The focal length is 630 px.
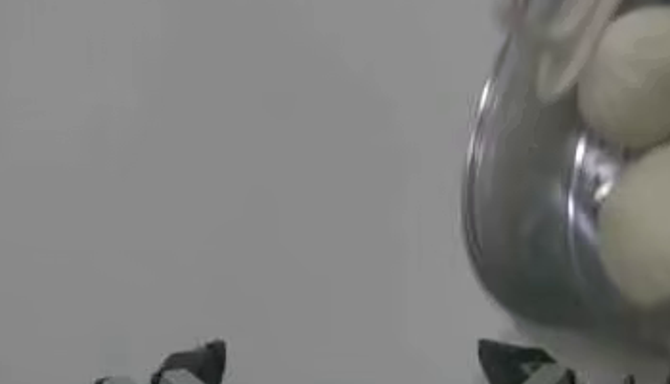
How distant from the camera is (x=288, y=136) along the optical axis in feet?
1.950

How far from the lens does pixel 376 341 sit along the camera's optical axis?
0.633 meters

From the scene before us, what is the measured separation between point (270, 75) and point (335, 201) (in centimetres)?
13.4

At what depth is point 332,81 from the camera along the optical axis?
0.591m

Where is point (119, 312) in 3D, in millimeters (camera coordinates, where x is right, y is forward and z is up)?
(-209, 602, -117)

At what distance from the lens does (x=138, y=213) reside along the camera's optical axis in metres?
0.589

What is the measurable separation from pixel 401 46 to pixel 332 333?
0.287 m

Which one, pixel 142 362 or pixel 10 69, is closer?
pixel 10 69

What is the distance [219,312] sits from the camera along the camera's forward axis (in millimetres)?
610

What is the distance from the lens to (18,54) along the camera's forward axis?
553 mm

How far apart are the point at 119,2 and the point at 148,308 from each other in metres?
0.286

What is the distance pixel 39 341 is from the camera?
597 millimetres

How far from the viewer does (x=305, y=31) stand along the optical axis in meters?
0.581

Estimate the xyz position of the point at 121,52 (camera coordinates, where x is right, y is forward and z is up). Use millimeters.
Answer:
(-193, 563, 126)

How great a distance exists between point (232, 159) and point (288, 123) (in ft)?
0.205

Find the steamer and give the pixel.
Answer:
(525, 260)
